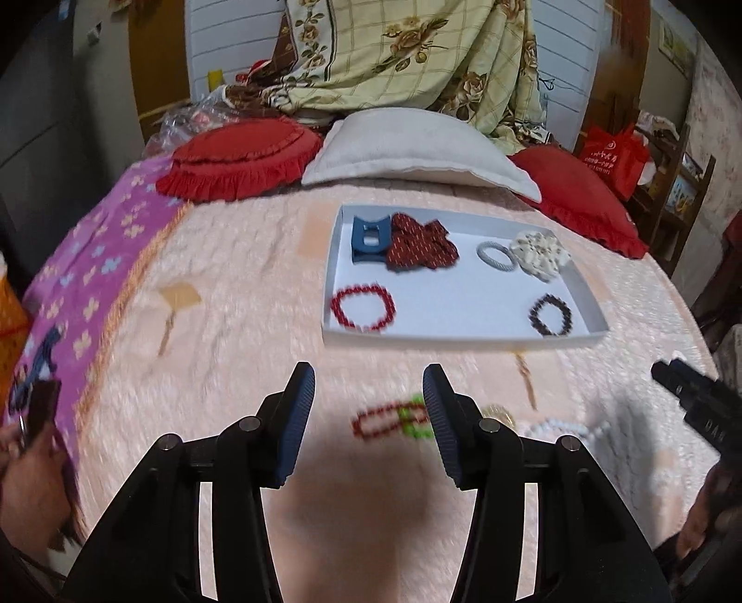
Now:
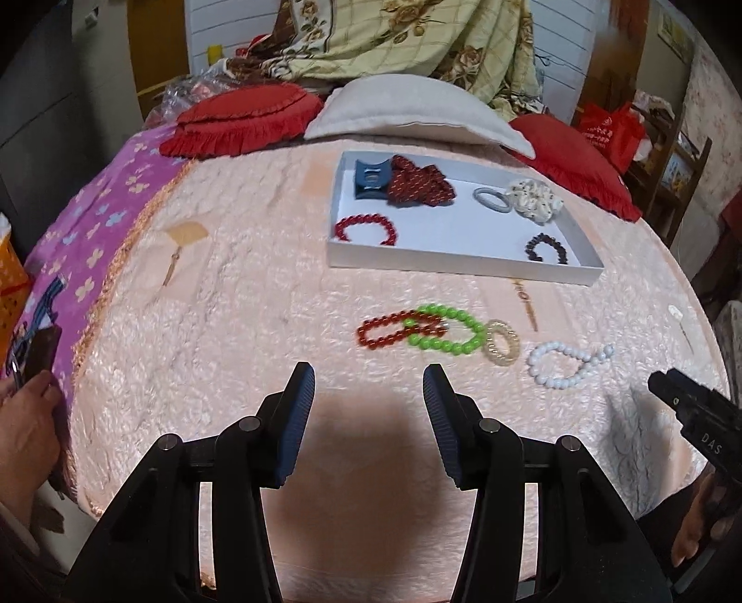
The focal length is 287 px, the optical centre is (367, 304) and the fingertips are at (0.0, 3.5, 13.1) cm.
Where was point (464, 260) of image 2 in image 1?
[465, 342]
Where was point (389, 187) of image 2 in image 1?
[389, 252]
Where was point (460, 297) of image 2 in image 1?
[458, 380]
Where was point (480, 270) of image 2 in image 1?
[480, 347]
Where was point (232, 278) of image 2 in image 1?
[226, 357]
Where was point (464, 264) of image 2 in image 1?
[464, 344]
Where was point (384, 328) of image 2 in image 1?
[379, 418]
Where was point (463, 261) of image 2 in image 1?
[463, 343]
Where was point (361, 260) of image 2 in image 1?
[358, 344]
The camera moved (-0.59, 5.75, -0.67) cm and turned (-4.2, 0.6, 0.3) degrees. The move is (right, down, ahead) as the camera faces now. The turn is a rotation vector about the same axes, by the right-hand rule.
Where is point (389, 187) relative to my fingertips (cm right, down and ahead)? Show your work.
Same point in image 1: (389, 252)
Lens distortion: too large to triangulate
Depth: about 31.7 cm
Right of the camera: about 2.6 cm
Down from the camera: about -13.7 cm
From the fingertips = (right, down, depth) - fingertips = (2.6, -13.7, 31.7) - (0.0, 3.5, 13.1) = (2.6, -17.2, 18.6) cm
If I closed now, would that point be between the fingertips? no
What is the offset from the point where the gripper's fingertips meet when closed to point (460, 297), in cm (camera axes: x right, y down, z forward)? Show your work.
Same point in image 1: (458, 380)
Lens distortion: too large to triangulate
Depth: about 25.8 cm
Right of the camera: about 8.7 cm
Down from the camera: about -0.6 cm
From the fingertips = (right, down, depth) - fingertips = (8.7, -0.6, 25.8) - (0.0, 3.5, 13.1) = (8.7, -4.1, 12.7) cm
If I closed now, would that point be between the fingertips? no
